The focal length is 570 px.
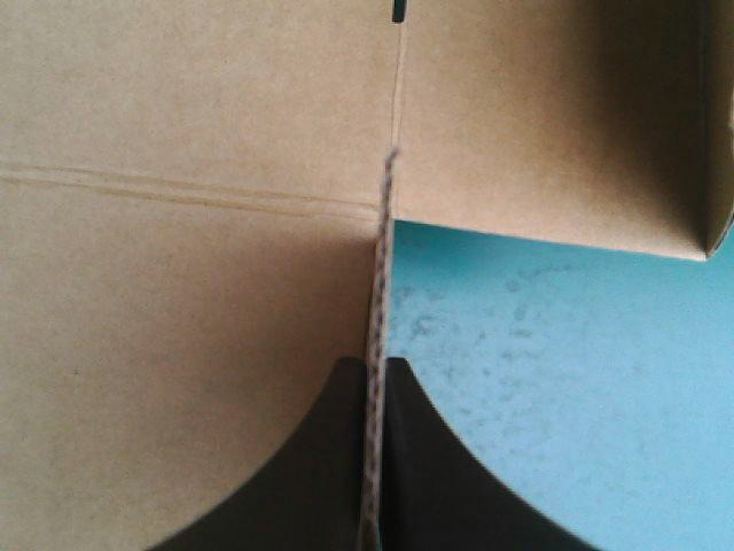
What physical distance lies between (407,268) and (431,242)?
0.015 m

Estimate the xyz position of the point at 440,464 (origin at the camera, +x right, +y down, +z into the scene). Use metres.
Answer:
(0.011, 0.030, 0.079)

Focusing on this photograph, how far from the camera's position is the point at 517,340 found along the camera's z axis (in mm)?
231

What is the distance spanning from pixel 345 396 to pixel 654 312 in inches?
7.66

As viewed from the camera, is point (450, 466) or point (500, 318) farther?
point (500, 318)

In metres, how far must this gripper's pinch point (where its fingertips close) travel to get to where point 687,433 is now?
0.185

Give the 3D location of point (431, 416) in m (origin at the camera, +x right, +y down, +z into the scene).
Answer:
(0.011, 0.027, 0.093)

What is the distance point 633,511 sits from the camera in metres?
0.231

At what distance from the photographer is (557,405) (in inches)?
9.10

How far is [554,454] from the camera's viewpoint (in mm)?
228

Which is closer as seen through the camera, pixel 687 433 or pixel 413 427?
pixel 413 427

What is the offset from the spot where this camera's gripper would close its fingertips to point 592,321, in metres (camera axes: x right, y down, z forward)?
(0.094, -0.001, 0.117)

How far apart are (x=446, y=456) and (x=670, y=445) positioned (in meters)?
0.202

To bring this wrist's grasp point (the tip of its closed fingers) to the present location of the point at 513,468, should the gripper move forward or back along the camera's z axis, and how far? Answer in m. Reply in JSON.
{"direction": "forward", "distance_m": 0.099}

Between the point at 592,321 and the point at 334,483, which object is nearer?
the point at 334,483

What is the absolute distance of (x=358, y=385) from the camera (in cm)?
10.3

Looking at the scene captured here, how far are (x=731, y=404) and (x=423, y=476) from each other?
0.230 m

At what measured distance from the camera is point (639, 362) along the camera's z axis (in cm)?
24.1

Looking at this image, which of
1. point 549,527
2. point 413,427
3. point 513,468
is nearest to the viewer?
point 549,527

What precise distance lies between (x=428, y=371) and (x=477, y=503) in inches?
6.02

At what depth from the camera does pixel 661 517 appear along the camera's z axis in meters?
0.233

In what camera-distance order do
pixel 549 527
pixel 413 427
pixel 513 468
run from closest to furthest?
pixel 549 527 → pixel 413 427 → pixel 513 468

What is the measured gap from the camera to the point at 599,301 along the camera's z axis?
24.1 centimetres

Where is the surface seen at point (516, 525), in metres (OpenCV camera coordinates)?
(0.017, 0.031, 0.064)

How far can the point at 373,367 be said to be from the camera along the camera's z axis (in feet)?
0.369
